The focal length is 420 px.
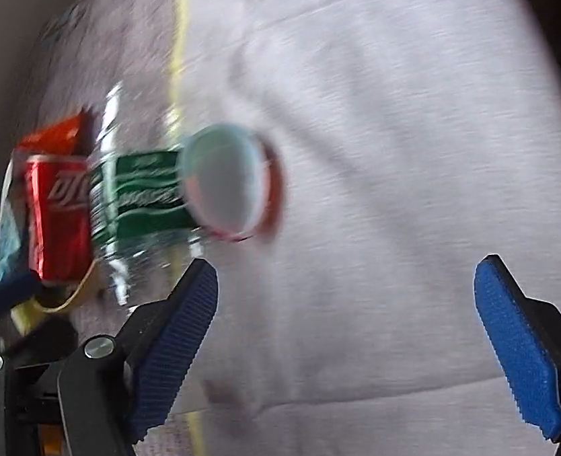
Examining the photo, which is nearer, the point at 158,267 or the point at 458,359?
the point at 458,359

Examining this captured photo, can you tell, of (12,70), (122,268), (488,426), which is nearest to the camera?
(488,426)

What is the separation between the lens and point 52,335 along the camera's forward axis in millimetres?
144

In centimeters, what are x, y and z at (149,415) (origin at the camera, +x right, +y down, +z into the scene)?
(-2.7, 3.8, 7.4)

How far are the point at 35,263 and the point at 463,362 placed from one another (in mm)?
297

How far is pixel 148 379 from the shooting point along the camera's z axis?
0.08 m

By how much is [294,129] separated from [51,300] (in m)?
0.24

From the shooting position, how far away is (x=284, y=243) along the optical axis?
245mm

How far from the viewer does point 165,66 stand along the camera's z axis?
0.33 metres

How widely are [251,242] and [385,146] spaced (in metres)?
0.10

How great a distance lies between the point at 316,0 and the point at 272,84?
0.07 meters

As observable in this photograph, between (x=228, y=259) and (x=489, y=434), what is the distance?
0.18 metres

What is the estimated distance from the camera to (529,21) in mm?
191

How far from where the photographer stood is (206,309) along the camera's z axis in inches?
4.34

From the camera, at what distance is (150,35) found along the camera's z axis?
35.0cm

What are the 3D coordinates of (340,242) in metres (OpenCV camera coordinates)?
(0.033, 0.008, 0.227)

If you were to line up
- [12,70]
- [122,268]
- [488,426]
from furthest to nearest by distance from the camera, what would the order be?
[12,70] → [122,268] → [488,426]

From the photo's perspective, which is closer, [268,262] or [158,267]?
[268,262]

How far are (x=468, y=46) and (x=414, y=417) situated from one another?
0.693 ft

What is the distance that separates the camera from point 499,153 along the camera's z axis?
0.19 meters

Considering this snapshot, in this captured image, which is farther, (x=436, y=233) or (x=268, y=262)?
(x=268, y=262)

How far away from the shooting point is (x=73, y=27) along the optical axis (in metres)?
0.45

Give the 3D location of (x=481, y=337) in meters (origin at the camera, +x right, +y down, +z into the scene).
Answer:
(0.096, 0.058, 0.183)
